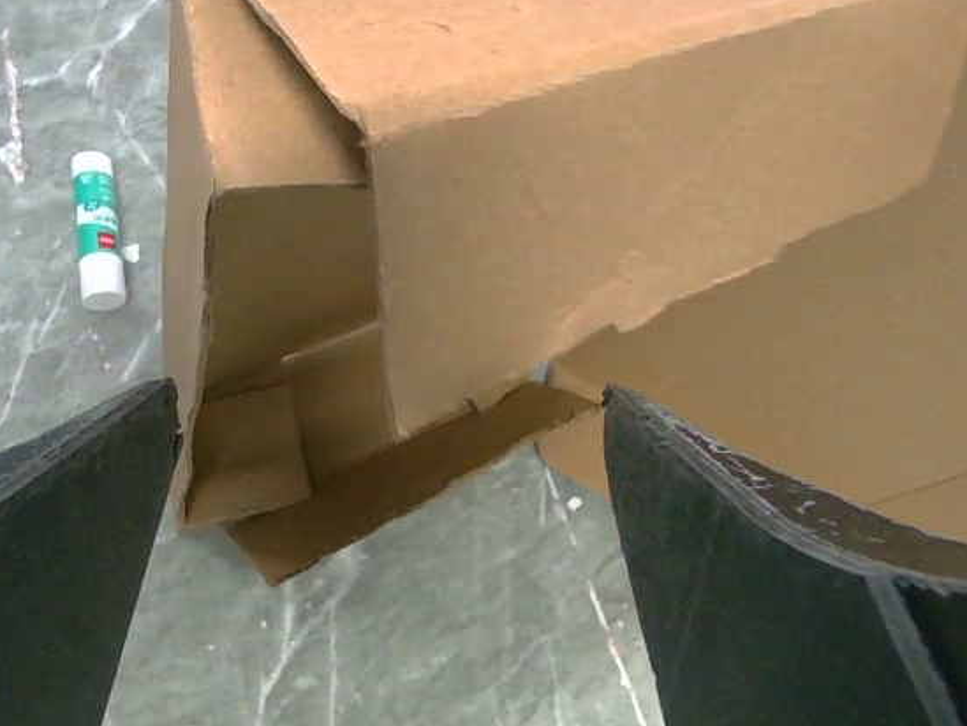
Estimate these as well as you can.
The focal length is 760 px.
Prompt: Need depth of the paper box located at (543, 92) from the camera. Use centimeters.
Response: 13.4

Prompt: side-to-side offset of the paper box located at (543, 92) from fingertips
Use centimeters. Use signs: + is right.
Response: 2.8

